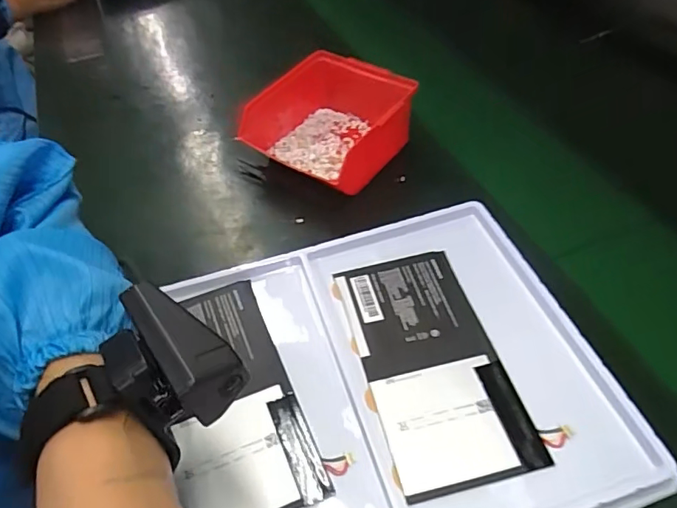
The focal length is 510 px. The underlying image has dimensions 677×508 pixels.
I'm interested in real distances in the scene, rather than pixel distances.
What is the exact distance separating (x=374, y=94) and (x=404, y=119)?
0.190 feet

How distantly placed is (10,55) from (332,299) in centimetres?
78.7

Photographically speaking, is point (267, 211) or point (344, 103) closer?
point (267, 211)

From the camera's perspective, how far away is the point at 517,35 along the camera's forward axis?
1.10m

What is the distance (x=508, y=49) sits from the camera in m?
1.12

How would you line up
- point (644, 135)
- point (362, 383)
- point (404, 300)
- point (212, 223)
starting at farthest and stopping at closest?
point (644, 135) > point (212, 223) > point (404, 300) > point (362, 383)

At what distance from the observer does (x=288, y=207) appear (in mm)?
473

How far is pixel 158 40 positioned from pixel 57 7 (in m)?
0.20

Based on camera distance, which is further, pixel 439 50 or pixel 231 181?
pixel 439 50

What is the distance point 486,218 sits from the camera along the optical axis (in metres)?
0.43

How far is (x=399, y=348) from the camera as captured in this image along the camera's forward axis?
0.36m

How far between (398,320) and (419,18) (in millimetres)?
904

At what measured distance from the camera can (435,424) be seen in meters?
0.33

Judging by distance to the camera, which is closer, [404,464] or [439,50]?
[404,464]

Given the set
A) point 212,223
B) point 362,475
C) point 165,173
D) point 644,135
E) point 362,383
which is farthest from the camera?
point 644,135

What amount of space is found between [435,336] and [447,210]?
0.12 meters

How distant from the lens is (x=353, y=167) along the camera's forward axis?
1.461 feet

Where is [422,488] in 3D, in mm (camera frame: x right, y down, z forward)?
(49, 139, 302)

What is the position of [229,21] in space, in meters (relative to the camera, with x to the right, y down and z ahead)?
(-0.182, -0.387, 0.835)

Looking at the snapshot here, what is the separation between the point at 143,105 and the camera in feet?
1.91

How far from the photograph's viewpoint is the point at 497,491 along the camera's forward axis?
0.30 m

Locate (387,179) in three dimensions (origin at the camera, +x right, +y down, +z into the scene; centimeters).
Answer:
(4.7, -7.2, 49.5)

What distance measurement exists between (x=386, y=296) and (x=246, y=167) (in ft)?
0.68
